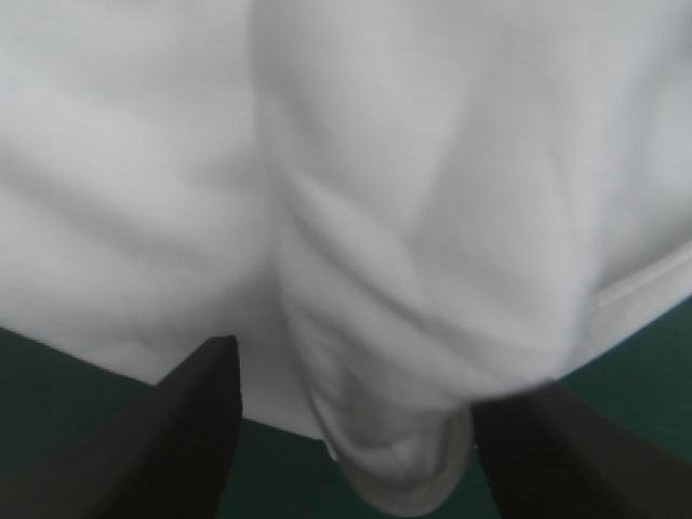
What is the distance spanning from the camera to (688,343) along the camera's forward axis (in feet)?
0.40

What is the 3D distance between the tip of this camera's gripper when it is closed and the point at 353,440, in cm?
2.4

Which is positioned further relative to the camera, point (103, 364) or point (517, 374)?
point (103, 364)

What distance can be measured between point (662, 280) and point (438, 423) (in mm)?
59

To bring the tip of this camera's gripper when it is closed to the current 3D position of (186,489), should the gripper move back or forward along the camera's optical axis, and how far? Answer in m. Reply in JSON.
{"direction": "back", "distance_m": 0.034}

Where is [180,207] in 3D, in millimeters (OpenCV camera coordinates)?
(-40, -7, 129)

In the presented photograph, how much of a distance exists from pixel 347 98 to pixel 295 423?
0.09 metres

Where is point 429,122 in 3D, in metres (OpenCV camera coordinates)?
(0.018, -0.024, 0.113)

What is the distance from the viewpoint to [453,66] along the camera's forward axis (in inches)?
4.32

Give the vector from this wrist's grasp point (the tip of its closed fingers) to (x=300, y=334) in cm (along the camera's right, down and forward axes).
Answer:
(-1.2, -0.7, 1.0)

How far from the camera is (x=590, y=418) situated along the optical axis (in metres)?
0.08

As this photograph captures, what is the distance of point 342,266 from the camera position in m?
0.12

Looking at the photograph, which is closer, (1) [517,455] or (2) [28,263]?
(1) [517,455]

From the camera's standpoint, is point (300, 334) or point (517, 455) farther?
point (300, 334)

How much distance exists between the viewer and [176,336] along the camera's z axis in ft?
0.47

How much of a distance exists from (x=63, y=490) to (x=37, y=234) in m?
0.09

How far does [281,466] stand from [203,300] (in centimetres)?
5.8

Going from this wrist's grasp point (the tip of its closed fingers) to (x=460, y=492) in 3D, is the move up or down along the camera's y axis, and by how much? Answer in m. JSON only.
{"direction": "down", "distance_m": 0.039}

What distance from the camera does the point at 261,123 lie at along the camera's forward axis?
0.12m

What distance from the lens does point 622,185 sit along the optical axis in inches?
4.33

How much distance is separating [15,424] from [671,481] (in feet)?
0.59

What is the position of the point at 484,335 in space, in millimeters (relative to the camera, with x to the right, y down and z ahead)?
(31, 22, 119)

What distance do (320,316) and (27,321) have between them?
0.266 ft

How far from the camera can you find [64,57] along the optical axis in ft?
0.40

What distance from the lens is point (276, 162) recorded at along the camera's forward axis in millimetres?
123
